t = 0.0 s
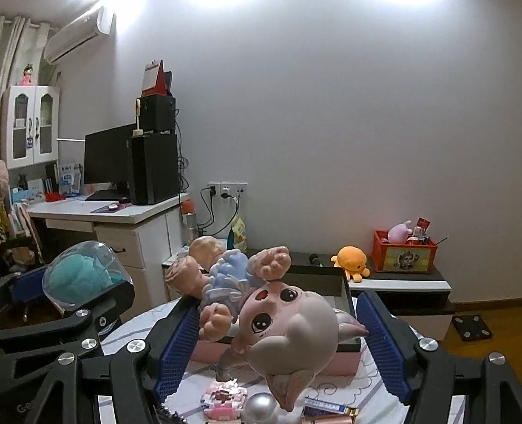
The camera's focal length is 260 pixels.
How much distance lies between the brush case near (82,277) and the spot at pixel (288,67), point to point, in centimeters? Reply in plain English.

Straight line: 145 cm.

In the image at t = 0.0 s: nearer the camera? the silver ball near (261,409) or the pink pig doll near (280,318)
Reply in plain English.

Going with the pink pig doll.

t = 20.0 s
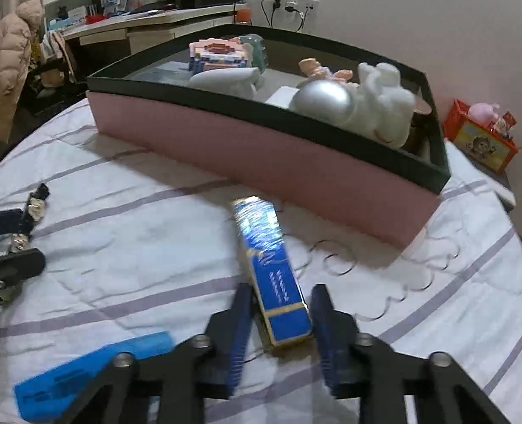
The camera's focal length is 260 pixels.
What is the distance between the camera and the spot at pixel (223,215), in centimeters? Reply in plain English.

15 cm from the camera.

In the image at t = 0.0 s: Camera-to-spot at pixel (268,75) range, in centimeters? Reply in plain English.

132 cm.

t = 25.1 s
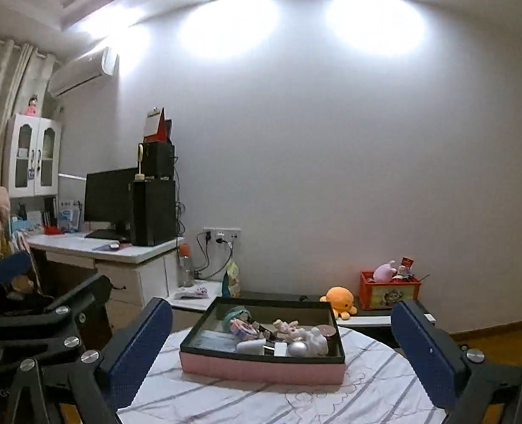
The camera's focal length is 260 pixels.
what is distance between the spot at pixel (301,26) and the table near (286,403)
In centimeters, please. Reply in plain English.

I get 193 cm.

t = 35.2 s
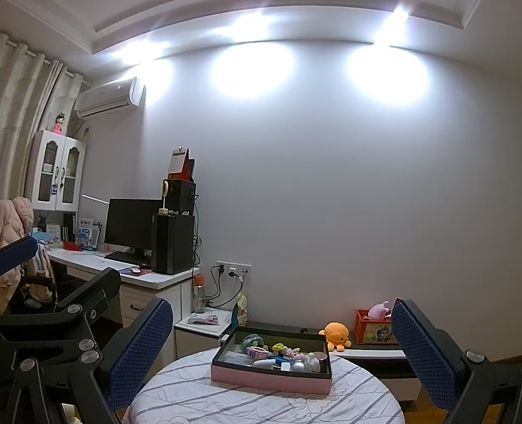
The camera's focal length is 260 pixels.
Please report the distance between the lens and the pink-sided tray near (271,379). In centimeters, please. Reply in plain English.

Close to 50 cm.

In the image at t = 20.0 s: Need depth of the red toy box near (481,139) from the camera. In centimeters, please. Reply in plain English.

Looks like 75 cm.

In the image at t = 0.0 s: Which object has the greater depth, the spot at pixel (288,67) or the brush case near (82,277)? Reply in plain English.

The spot at pixel (288,67), it's more distant.

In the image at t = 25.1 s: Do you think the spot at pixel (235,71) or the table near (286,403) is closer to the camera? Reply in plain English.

That would be the table near (286,403).

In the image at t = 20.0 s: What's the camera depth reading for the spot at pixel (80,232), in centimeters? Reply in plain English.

Looks like 14 cm.

